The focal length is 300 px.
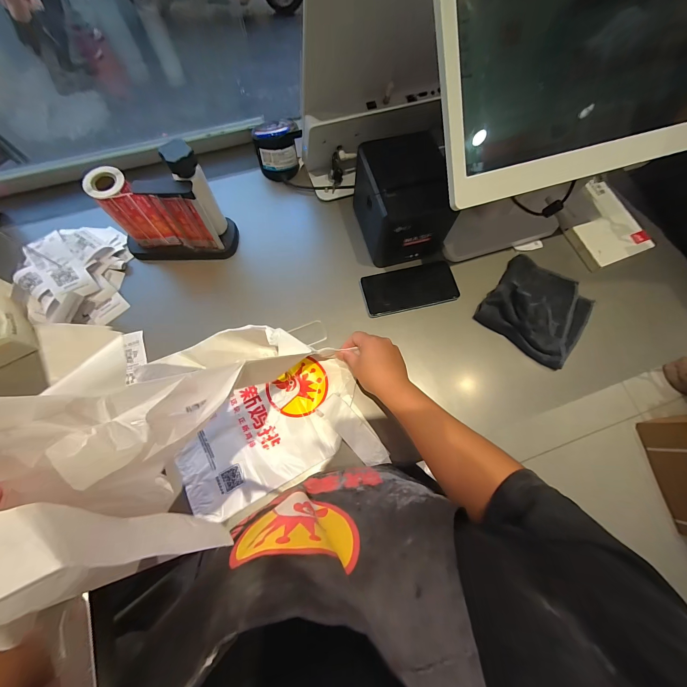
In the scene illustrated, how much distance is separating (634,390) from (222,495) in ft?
5.51

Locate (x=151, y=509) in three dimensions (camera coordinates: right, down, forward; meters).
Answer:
(-0.145, 0.125, 0.226)

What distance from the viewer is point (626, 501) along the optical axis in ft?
4.03

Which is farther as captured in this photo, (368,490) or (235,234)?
(235,234)

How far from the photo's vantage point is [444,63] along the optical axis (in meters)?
0.30

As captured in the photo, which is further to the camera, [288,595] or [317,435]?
[317,435]

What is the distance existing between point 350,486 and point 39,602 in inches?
9.35

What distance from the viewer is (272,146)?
0.54 metres

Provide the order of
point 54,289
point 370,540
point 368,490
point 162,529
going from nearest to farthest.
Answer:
point 162,529, point 370,540, point 368,490, point 54,289

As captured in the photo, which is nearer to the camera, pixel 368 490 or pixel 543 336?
pixel 368 490

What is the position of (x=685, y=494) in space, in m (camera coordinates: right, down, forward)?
(1.281, 0.566, 1.121)

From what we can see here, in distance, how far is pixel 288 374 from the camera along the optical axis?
18.30 inches

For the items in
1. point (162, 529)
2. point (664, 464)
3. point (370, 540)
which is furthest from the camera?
point (664, 464)

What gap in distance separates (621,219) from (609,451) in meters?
1.17

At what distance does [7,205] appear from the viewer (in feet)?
1.75

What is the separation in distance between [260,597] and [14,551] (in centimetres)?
11.3

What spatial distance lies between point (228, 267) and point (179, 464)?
405 millimetres

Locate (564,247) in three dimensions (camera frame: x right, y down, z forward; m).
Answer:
(0.422, -0.183, 0.570)

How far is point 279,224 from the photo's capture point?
26.60 inches

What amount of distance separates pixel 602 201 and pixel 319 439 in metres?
0.67

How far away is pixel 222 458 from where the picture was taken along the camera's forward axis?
0.43 metres

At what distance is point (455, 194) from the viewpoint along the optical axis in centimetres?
34.5

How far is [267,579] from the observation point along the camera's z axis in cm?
16.4
